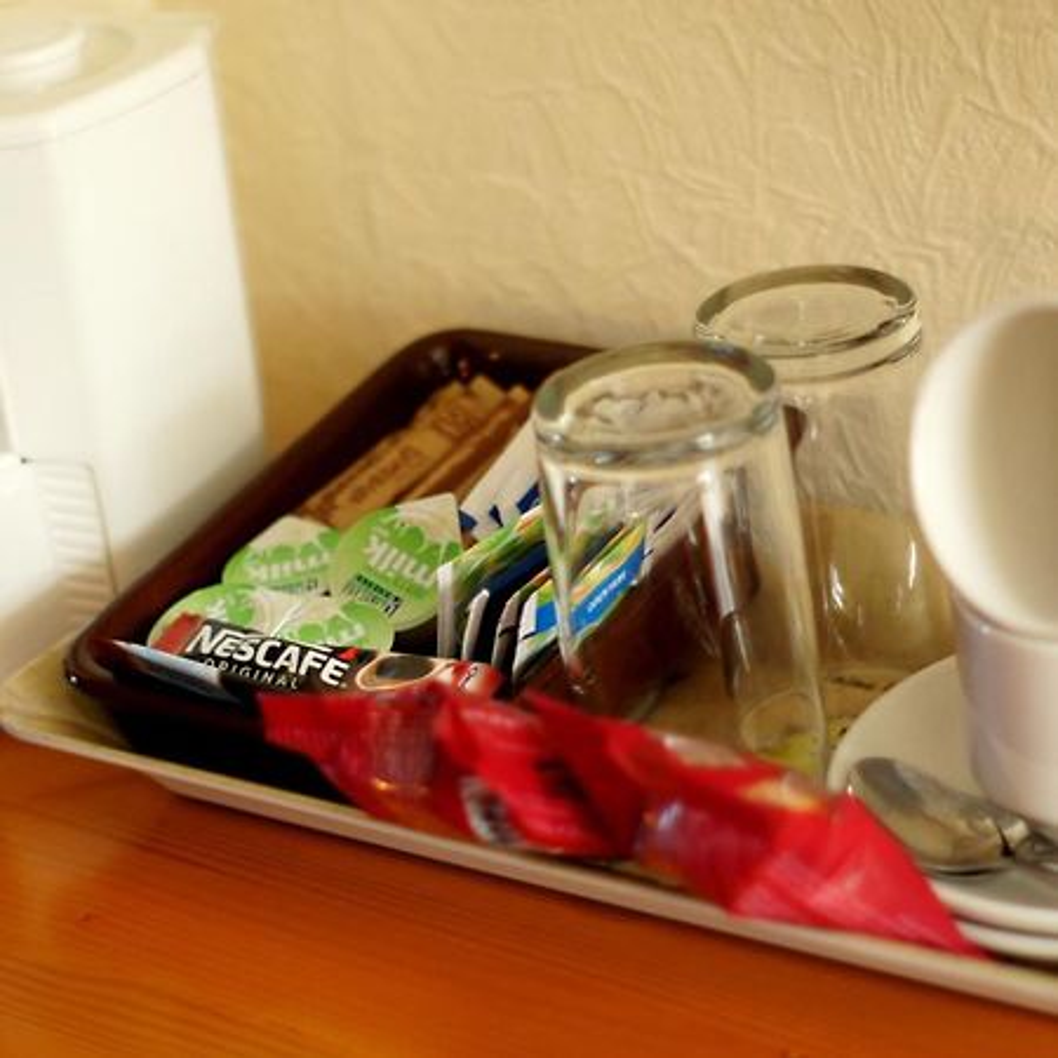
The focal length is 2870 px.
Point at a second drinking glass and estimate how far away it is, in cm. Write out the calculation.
Position in the image: (680, 548)
Endpoints: (624, 351), (737, 746)
Span in pixels = sqrt((737 - 624)^2 + (746 - 351)^2) = 411 px
Actual span: about 11.9 cm
Depth = focal length * actual span / span in pixels = 2870 * 11.9 / 411 = 83.1 cm
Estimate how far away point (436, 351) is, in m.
1.028
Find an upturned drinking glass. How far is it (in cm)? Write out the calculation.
Position in the image: (847, 464)
Endpoints: (809, 266), (889, 685)
Span in pixels = sqrt((889 - 809)^2 + (685 - 266)^2) = 427 px
Actual span: about 13.1 cm
Depth = focal length * actual span / span in pixels = 2870 * 13.1 / 427 = 88.0 cm
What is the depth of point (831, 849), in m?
0.730
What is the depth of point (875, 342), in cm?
85.4
